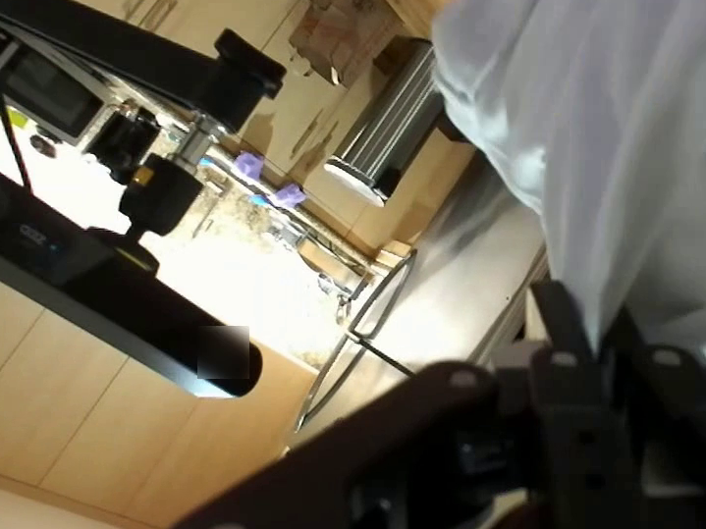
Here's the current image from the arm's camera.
Is the spot at pixel <396, 148> more in the foreground than the spot at pixel <444, 148>? (yes/no)
yes
Estimate how far from the lens the spot at pixel <405, 74> is. Answer in m. Leave out the unit.
2.72
Estimate the real-world distance between the spot at pixel <54, 424> and the spot at pixel <349, 126>. Answer in m. Leave out the unit.
1.64
Please tell me the depth of the spot at pixel <257, 14> as seen from the camera. Answer in m. Leave out the unit.
2.69
Which has the larger distance to the camera, the spot at pixel <588, 468> or the spot at pixel <54, 424>?
spot at pixel <54, 424>
Estimate how far the spot at pixel <257, 14> lies from the spot at pixel <588, 468> in the physical scene. Answer in m. Leave out the unit.
2.79
